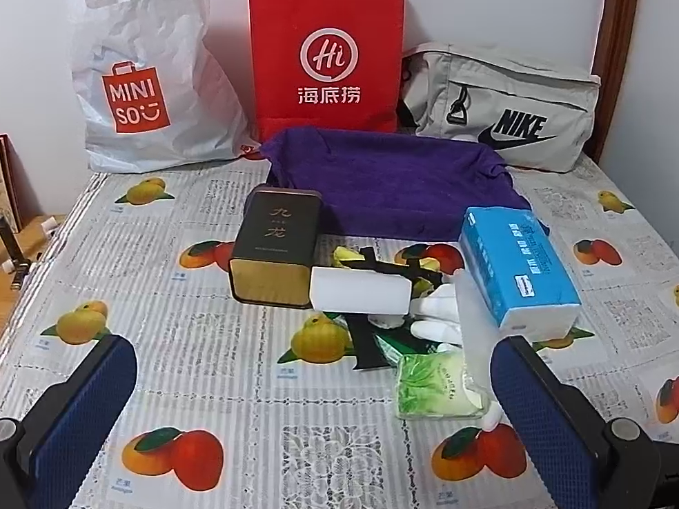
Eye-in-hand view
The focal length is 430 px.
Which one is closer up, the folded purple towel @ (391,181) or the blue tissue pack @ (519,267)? The blue tissue pack is in front.
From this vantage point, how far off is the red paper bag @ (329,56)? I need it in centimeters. About 60.1 cm.
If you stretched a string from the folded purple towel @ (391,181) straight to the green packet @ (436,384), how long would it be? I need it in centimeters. It's about 34.3 cm.
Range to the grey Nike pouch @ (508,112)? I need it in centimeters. The camera is 61.1 cm from the grey Nike pouch @ (508,112).
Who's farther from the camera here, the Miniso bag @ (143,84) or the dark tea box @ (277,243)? I'd go with the Miniso bag.
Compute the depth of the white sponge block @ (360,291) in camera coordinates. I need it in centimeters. 34.7 cm or so.
